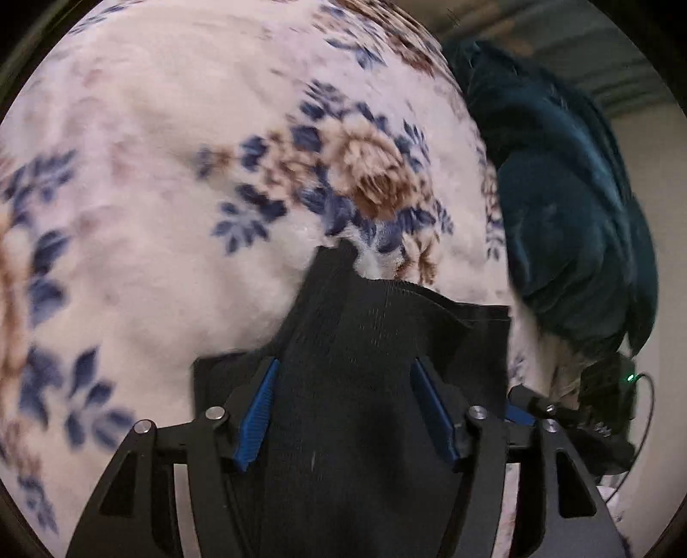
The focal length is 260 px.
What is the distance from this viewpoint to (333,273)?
0.156 m

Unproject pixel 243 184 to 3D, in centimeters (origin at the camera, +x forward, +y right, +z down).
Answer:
(13.6, -5.9, -6.0)

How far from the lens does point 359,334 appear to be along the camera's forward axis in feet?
0.490

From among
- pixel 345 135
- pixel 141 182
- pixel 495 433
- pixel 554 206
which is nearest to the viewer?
pixel 495 433

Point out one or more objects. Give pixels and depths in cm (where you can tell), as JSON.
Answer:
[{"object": "floral blanket", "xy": [172, 172], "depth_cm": 11.1}, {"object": "teal cloth", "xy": [571, 215]}, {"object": "black garment", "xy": [357, 386]}]

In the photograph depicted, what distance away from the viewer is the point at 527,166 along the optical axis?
0.329 metres

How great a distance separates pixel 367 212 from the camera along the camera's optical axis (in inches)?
7.20

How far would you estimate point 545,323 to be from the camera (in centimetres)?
42.8

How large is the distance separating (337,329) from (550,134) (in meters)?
0.491

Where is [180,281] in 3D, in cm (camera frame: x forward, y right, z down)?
(11.0, -8.0, -0.3)

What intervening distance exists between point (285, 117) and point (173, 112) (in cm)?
8.0

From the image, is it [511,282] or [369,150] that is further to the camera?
[511,282]

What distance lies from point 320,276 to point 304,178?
0.065 m

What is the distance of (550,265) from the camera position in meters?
0.312

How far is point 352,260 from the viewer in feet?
0.547

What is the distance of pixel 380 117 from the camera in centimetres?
21.9

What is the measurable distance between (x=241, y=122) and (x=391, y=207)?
12.7 cm

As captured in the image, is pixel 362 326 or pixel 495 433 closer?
pixel 495 433
